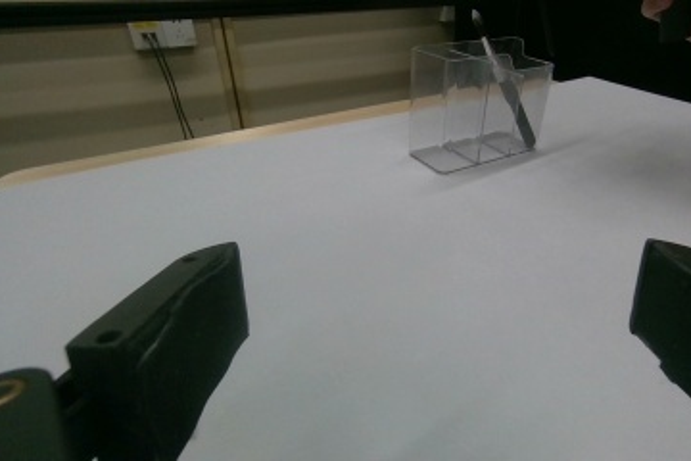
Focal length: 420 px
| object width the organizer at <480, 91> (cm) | 12.9 |
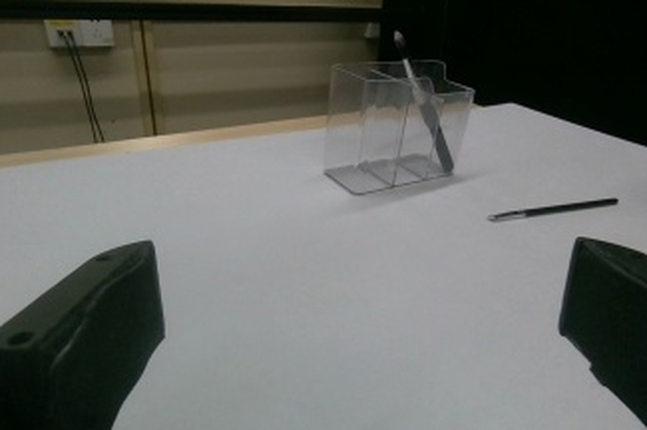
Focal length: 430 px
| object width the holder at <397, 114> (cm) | 13.1 |
